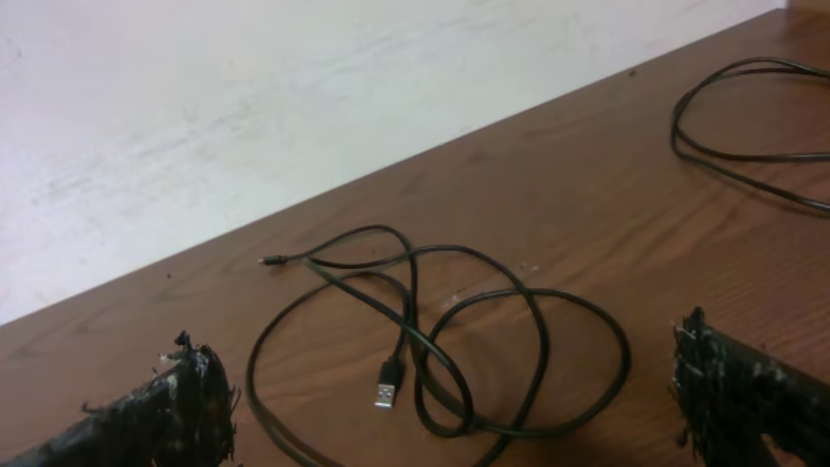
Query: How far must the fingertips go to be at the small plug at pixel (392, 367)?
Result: 23.9cm
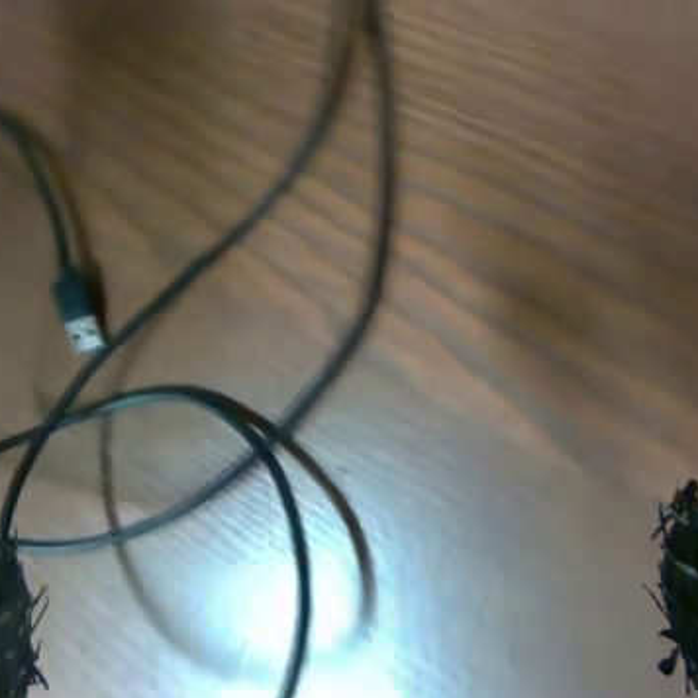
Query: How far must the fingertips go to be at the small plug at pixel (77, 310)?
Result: 19.3cm
